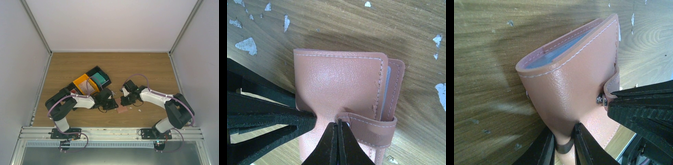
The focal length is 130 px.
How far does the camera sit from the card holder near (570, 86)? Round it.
~0.07 metres
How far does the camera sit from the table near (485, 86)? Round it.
~0.06 metres
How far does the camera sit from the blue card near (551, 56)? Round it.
~0.07 metres
